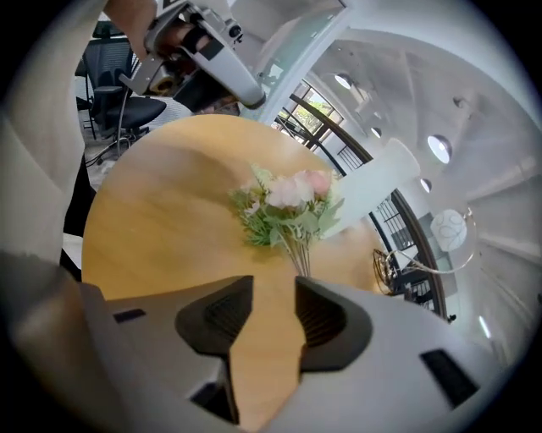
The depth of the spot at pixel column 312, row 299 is 78 mm.
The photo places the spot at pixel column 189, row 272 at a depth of 121 mm.
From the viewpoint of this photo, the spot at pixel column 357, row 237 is 399 mm away.
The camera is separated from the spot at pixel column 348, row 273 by 269 mm.
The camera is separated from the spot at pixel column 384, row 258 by 388 mm.
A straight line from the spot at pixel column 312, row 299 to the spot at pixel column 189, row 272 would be 128 mm long.
